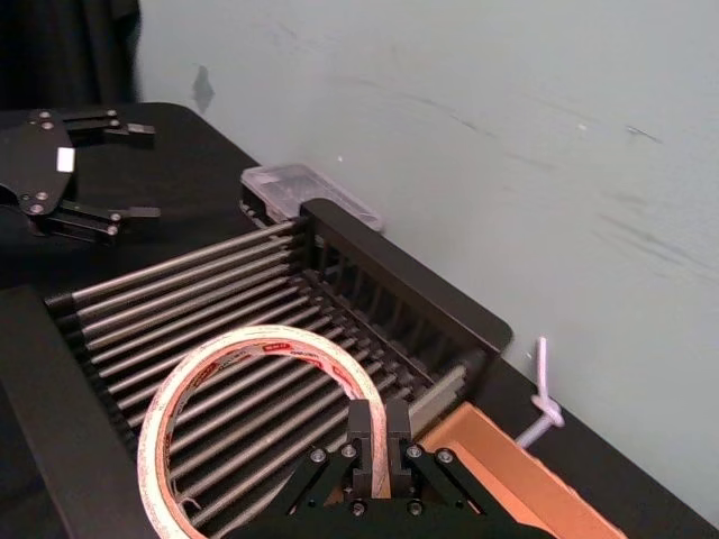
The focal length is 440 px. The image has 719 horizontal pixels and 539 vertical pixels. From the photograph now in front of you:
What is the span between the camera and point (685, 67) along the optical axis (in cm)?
25.7

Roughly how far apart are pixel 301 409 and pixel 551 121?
0.919 feet

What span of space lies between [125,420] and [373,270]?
20.3 cm

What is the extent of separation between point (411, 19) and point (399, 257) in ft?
0.707

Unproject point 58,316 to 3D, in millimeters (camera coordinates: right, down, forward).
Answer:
(-193, 26, 279)

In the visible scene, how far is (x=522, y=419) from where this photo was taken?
35.8 centimetres

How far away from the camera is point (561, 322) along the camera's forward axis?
0.365 metres

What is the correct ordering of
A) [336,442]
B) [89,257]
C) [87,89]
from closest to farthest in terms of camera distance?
[336,442], [89,257], [87,89]

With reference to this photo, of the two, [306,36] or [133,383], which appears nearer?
[133,383]

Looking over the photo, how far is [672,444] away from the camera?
327 millimetres

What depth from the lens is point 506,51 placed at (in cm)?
33.3

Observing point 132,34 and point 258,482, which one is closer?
point 258,482

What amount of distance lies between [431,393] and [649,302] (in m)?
0.174

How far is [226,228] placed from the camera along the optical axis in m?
0.503

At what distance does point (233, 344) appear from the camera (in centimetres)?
18.7

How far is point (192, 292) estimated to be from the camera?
1.154ft

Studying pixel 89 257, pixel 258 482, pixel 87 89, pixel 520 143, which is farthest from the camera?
pixel 87 89

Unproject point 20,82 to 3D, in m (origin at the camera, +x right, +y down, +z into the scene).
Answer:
(-0.650, -0.369, 0.835)

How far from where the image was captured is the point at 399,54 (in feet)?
1.343

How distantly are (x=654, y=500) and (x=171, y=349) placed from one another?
37.9cm

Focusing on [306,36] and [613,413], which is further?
[306,36]

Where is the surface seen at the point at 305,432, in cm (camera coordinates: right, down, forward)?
(-4.0, 11.0, 30.9)

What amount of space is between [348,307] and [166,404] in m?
0.237
